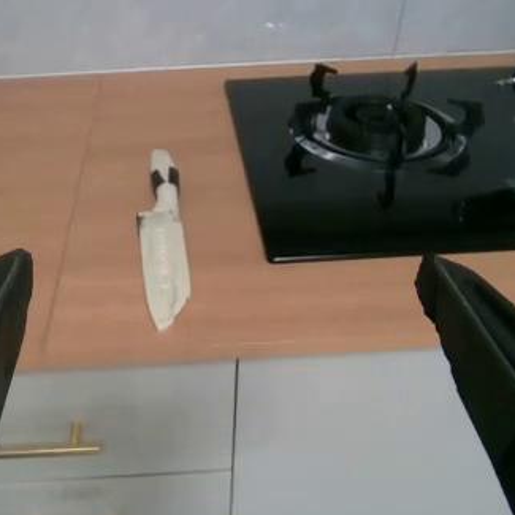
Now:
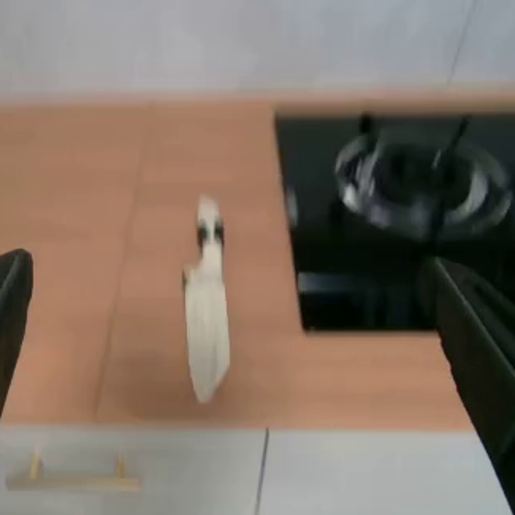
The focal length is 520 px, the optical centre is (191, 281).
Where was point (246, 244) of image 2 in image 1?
[201, 188]
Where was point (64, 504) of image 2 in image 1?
[20, 494]
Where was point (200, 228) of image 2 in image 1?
[153, 174]
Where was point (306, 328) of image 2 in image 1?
[270, 257]
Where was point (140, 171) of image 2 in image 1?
[89, 132]
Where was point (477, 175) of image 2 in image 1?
[430, 118]
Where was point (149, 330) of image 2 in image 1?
[102, 269]
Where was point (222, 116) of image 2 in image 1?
[173, 84]
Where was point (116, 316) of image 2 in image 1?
[65, 258]
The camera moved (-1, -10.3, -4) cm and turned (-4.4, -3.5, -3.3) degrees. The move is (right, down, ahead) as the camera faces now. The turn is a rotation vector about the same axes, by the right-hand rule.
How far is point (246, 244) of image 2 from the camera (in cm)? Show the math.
In image 1: (201, 188)
Lens distortion: small
Corrected for the turn = (201, 188) rotated by (4.4, 3.5, 3.3) degrees = (240, 147)
Disparity in y = 147 - 244 = -97 px
Pixels from centre = 147 - 281 = -134 px
Depth = (focal length × move down - pixels from centre × move ahead) / disparity = (520 × (-10.3) - (-134) × (-4)) / (-97) = (-5356 - 536) / (-97) = -5892 / (-97) = 60.7 cm
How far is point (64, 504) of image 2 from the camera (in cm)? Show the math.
In image 1: (20, 494)
Lens distortion: small
Corrected for the turn = (20, 494) rotated by (4.4, 3.5, 3.3) degrees = (48, 437)
Disparity in y = 437 - 504 = -67 px
Pixels from centre = 437 - 281 = 156 px
Depth = (focal length × move down - pixels from centre × move ahead) / disparity = (520 × (-10.3) - 156 × (-4)) / (-67) = (-5356 - (-624)) / (-67) = -4732 / (-67) = 70.6 cm
